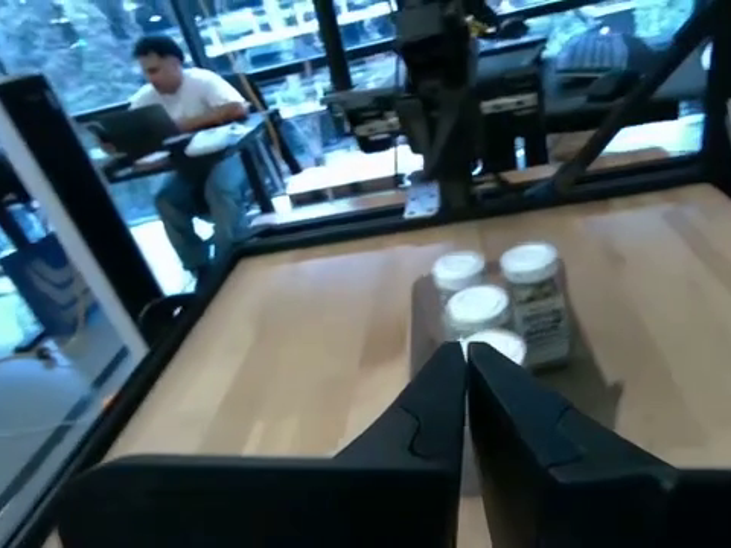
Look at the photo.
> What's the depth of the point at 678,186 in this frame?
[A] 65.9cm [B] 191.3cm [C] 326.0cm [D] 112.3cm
[A]
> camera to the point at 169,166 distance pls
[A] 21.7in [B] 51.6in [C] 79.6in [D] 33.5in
[C]
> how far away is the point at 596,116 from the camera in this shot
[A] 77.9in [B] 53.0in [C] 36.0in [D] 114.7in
[C]
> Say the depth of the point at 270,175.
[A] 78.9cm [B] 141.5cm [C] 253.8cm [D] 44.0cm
[C]
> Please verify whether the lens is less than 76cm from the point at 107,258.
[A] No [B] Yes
[A]
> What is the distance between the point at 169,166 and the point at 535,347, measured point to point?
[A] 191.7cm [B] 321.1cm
[A]
